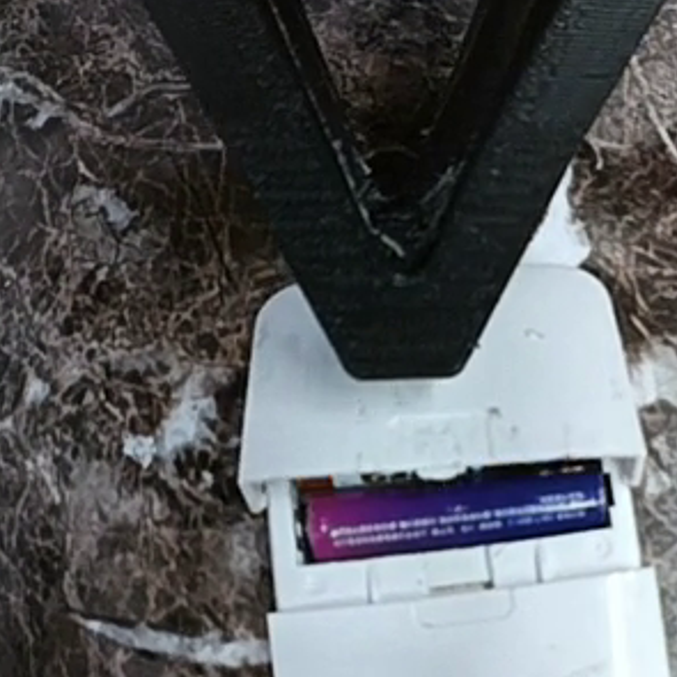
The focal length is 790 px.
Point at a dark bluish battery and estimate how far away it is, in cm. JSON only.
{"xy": [503, 506], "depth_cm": 10.9}
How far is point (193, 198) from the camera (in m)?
0.137
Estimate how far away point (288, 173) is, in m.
0.078
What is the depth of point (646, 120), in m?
0.141
